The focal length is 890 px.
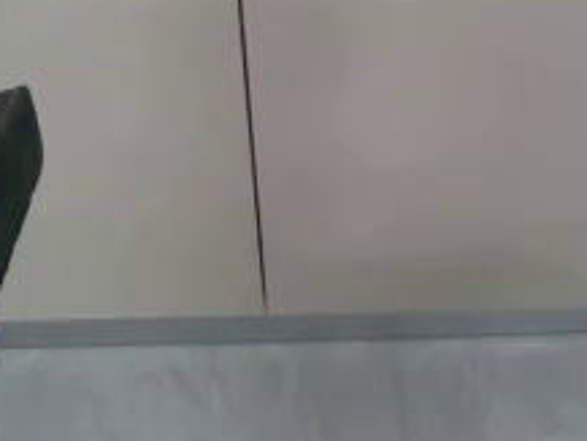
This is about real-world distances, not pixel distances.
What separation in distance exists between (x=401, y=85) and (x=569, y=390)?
440mm

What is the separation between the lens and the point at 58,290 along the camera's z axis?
2.414 feet

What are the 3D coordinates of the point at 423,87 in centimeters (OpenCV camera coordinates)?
(8.5, -8.7, 57.4)

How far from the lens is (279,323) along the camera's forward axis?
87.0cm

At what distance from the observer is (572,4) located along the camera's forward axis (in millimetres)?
527

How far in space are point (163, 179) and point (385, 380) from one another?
36.4 centimetres

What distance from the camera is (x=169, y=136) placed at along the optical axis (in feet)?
1.968

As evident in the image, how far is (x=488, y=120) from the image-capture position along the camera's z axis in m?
0.594

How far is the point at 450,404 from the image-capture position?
0.863 metres

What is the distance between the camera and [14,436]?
849 mm

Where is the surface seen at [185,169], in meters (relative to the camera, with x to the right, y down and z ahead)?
(-0.075, -0.037, 0.621)

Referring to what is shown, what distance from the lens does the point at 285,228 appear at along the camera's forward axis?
2.192 ft

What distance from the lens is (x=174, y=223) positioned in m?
0.663

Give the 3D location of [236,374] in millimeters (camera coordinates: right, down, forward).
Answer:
(-56, 151, 890)
